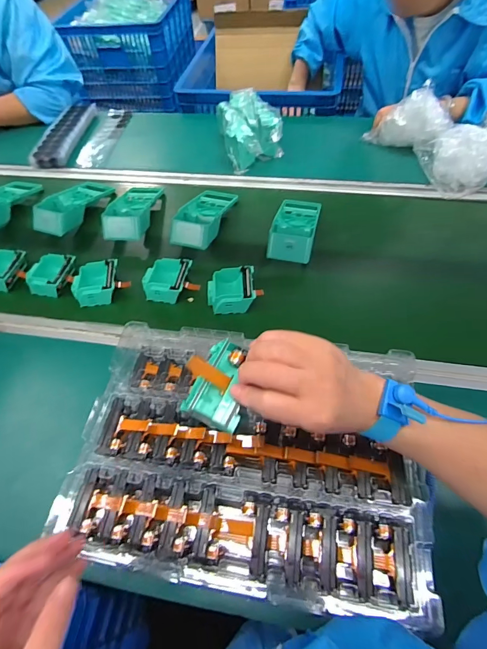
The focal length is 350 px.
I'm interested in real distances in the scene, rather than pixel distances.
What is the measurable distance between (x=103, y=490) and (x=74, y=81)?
119.1cm

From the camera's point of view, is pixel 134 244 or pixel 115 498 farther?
pixel 134 244

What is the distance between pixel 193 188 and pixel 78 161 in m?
0.310

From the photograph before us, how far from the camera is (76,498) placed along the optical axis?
377 millimetres

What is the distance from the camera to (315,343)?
0.964 feet

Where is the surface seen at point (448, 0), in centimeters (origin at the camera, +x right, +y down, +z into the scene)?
(49.2, -77.9, 84.4)

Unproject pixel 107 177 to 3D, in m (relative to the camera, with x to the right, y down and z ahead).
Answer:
(-0.348, -0.377, 0.898)

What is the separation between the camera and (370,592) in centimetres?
31.8

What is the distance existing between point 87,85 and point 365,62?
1281 millimetres

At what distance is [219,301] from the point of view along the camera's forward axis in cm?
58.9

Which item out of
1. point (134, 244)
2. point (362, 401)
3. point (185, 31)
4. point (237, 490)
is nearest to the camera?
point (362, 401)

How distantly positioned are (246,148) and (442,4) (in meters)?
0.602

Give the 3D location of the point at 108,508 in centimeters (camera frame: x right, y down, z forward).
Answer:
(-14.2, 19.3, 36.9)

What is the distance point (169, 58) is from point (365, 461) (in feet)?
6.402

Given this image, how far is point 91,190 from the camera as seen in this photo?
2.698 ft

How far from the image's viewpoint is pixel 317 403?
0.261m

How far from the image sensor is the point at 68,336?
1.960 ft

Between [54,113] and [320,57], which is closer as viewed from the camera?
[54,113]

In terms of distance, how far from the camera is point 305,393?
261mm

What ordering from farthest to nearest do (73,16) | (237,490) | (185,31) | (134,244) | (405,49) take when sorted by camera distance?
1. (185,31)
2. (73,16)
3. (405,49)
4. (134,244)
5. (237,490)

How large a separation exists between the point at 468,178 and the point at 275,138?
0.424m

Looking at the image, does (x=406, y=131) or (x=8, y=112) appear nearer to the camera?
(x=406, y=131)

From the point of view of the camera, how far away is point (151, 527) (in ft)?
1.174
